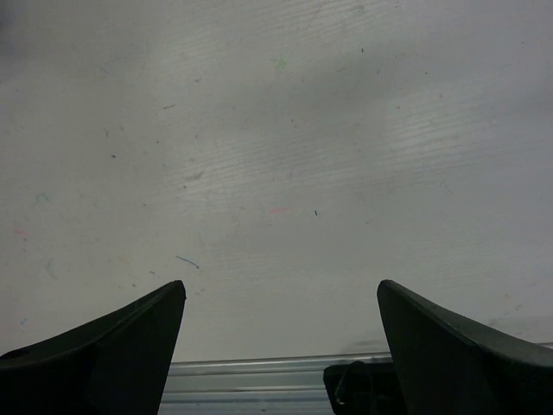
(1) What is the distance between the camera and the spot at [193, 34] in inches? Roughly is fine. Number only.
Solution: 9
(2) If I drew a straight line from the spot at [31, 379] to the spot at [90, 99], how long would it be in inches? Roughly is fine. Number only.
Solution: 10
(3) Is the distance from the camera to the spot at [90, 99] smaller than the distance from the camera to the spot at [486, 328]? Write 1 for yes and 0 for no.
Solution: 0
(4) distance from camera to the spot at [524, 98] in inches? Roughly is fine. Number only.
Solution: 9
